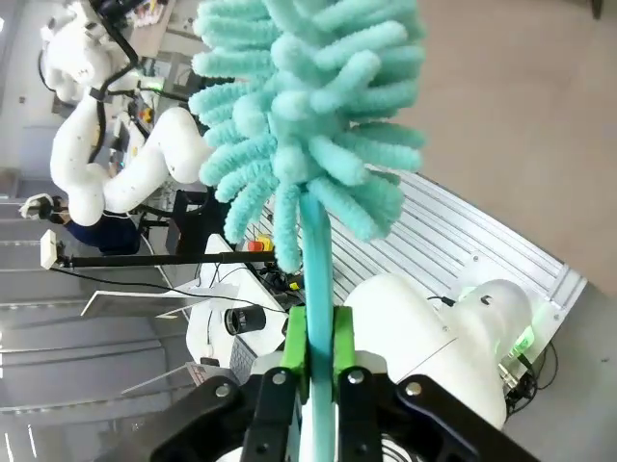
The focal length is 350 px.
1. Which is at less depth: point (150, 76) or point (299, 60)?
point (299, 60)
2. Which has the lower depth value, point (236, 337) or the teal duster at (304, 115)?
the teal duster at (304, 115)
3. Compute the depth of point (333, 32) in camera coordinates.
87 mm
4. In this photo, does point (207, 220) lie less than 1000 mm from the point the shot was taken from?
no
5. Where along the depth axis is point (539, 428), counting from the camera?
1041 mm
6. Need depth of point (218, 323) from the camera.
1219 mm
